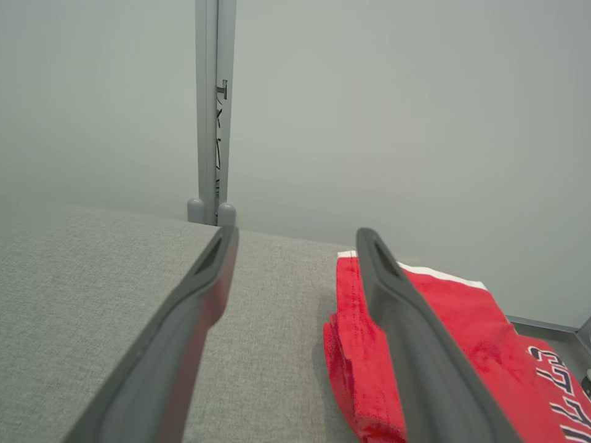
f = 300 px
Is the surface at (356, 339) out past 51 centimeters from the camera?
No.

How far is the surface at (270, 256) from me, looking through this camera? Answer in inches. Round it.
About 14 inches.

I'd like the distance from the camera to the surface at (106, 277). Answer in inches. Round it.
About 11 inches.

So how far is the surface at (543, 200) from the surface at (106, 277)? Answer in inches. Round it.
About 31 inches.

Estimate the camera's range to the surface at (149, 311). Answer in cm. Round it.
About 26 centimeters.

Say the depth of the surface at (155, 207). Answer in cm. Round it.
About 71 centimeters.

